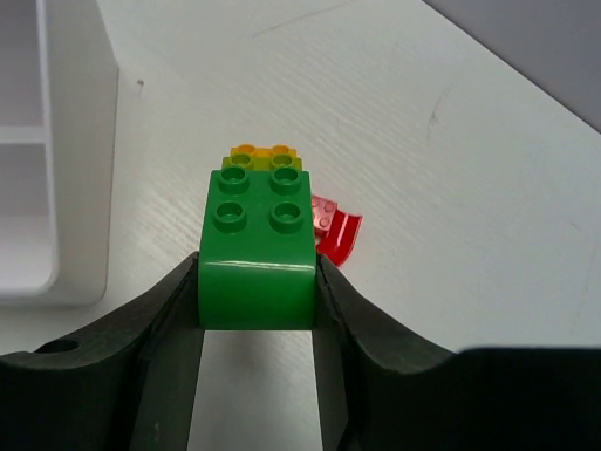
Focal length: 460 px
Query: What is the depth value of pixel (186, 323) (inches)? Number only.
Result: 4.3
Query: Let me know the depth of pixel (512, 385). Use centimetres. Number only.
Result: 3.4
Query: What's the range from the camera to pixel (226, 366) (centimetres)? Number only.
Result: 22.6
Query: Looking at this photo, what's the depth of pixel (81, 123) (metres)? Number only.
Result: 0.181
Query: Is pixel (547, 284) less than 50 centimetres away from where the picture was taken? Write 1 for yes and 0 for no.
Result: 1
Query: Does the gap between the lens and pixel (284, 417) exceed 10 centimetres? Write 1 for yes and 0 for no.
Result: 1
